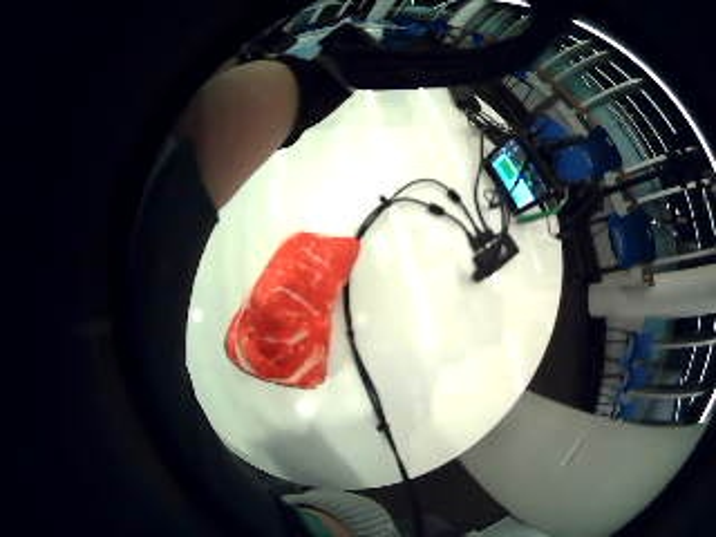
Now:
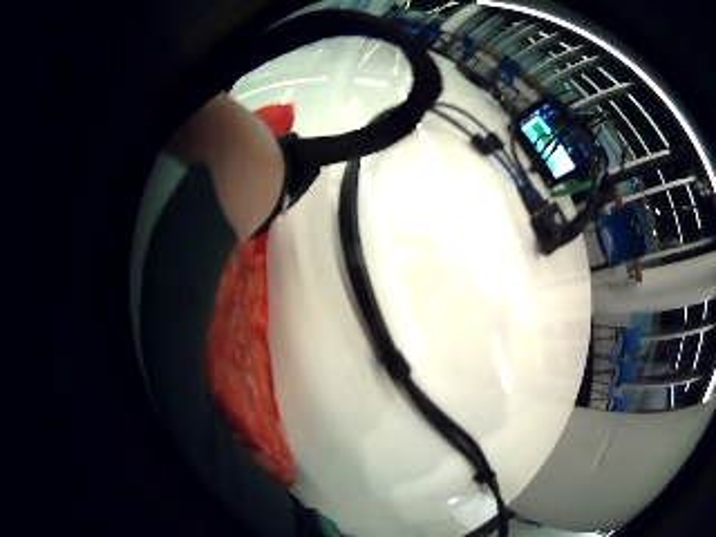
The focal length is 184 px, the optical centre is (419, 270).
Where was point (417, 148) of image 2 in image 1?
[386, 222]
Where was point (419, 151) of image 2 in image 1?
[387, 224]
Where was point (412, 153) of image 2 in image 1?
[382, 227]
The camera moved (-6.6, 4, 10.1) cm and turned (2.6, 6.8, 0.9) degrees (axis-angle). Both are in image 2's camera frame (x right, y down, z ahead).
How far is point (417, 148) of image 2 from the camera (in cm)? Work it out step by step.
Match in image 1: (386, 222)
Lens distortion: too large to triangulate
Depth by eye ≈ 11.5 cm
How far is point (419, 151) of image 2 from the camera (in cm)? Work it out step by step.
Match in image 1: (387, 224)
Lens distortion: too large to triangulate
Depth by eye ≈ 11.5 cm
